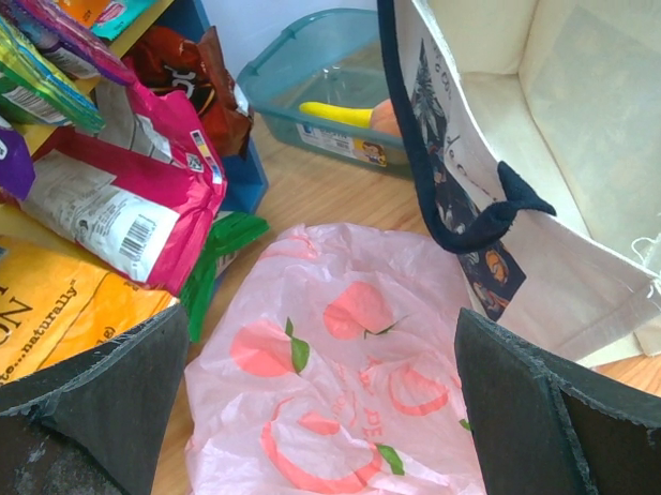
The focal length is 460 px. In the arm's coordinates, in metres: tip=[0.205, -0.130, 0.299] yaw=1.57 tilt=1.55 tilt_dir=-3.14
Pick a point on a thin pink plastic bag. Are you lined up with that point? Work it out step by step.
Thin pink plastic bag: at (324, 386)
Where the gripper would land if it went straight down: (372, 449)
Gap right in the picture ~ -0.035 m
Gap up in the picture ~ 0.054 m
Picture right, in the arm's axes = (cos(yaw), sin(yaw)) = (cos(1.57), sin(1.57)) = (0.001, 1.000)
Picture up, in the arm's axes = (-sin(yaw), cos(yaw)) = (-1.000, 0.001)
Move = gap right * picture right + gap up * picture up = -0.035 * (0.001, 1.000) + 0.054 * (-1.000, 0.001) = (-0.054, -0.035) m
Goal = tip + move = (0.205, -0.130) + (-0.054, -0.035) = (0.151, -0.165) m
Distance to move = sqrt((-0.054)**2 + (-0.035)**2) = 0.064 m
Lined up (within 0.02 m)? 0.064 >= 0.02, so no
